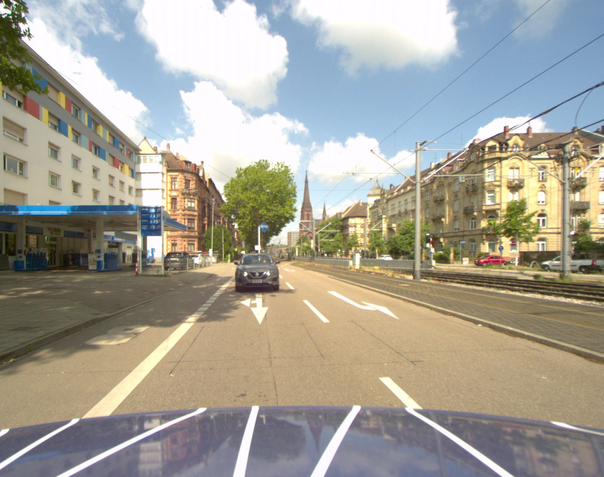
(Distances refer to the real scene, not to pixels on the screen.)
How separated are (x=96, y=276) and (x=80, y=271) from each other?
7.16 metres

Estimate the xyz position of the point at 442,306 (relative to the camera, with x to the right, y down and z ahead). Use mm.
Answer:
(3728, 1900, 8844)

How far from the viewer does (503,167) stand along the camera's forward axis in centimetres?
5159

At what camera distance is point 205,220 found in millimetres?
56747

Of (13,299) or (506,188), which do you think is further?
(506,188)

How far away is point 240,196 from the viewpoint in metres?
55.4

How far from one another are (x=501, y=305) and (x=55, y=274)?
85.1 feet

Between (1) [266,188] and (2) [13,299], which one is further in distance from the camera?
(1) [266,188]

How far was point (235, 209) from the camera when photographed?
5778cm

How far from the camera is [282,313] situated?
8264mm

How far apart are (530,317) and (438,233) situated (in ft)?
196

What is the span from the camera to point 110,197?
3758 cm

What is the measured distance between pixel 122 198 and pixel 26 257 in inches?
825

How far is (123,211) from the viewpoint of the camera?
19.8 meters

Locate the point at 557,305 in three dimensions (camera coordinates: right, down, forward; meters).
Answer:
(6.96, 1.93, 9.53)

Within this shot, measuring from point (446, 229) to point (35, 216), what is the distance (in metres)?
62.4

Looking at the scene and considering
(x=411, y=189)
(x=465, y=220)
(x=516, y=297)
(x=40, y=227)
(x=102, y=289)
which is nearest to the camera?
(x=102, y=289)

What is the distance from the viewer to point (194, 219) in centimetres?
4972

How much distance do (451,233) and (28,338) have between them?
63856 millimetres

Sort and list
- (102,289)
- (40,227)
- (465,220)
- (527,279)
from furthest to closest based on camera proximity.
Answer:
(465,220), (40,227), (527,279), (102,289)

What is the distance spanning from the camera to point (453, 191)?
60200mm

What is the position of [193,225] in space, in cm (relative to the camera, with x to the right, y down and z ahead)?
(-1879, -214, 4909)

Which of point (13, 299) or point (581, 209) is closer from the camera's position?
point (13, 299)
